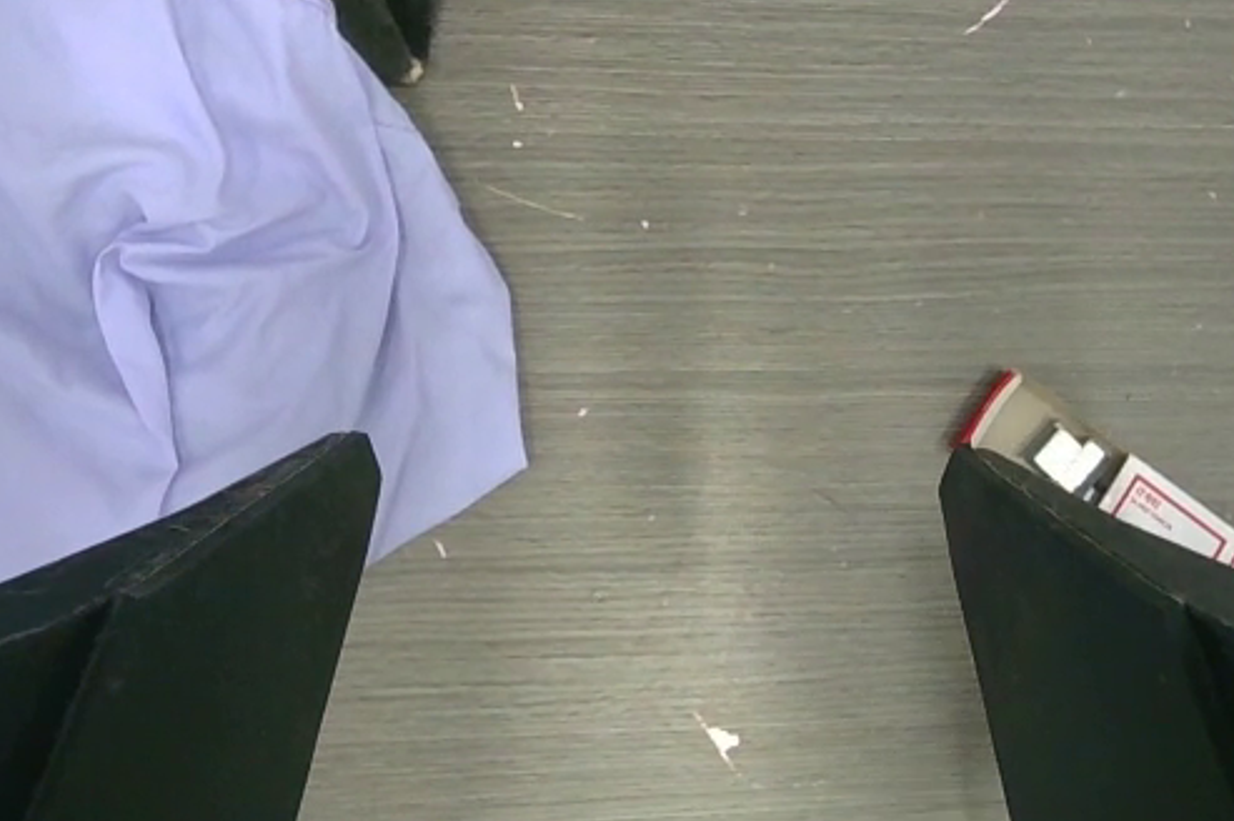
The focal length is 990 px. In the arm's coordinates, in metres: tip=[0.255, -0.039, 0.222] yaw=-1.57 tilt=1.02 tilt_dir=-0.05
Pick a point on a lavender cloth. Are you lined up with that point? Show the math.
Lavender cloth: pixel (121, 193)
Going straight down, the gripper lands at: (613, 472)
Error right in the picture ≈ -0.148 m
Error up in the picture ≈ 0.078 m
Picture right, in the arm's axes = (cos(yaw), sin(yaw)) = (cos(-1.57), sin(-1.57)) = (0.001, -1.000)
Picture up, in the arm's axes = (-sin(yaw), cos(yaw)) = (1.000, 0.001)
Move = error right * picture right + error up * picture up = -0.148 * (0.001, -1.000) + 0.078 * (1.000, 0.001) = (0.078, 0.148) m
Target = tip + move = (0.255, -0.039) + (0.078, 0.148) = (0.333, 0.109) m
Length of the move = sqrt(0.078^2 + 0.148^2) = 0.167 m
Lined up (within 0.02 m)? 0.167 >= 0.02, so no
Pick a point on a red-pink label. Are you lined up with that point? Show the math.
Red-pink label: pixel (1172, 514)
Going straight down, the gripper lands at: (613, 472)
Error right in the picture ≈ 0.208 m
Error up in the picture ≈ -0.013 m
Picture right, in the arm's axes = (cos(yaw), sin(yaw)) = (cos(-1.57), sin(-1.57)) = (0.001, -1.000)
Picture up, in the arm's axes = (-sin(yaw), cos(yaw)) = (1.000, 0.001)
Move = error right * picture right + error up * picture up = 0.208 * (0.001, -1.000) + (-0.013) * (1.000, 0.001) = (-0.013, -0.208) m
Target = tip + move = (0.255, -0.039) + (-0.013, -0.208) = (0.242, -0.247) m
Length of the move = sqrt((-0.013)^2 + (-0.208)^2) = 0.208 m
Lined up (within 0.02 m)? 0.208 >= 0.02, so no
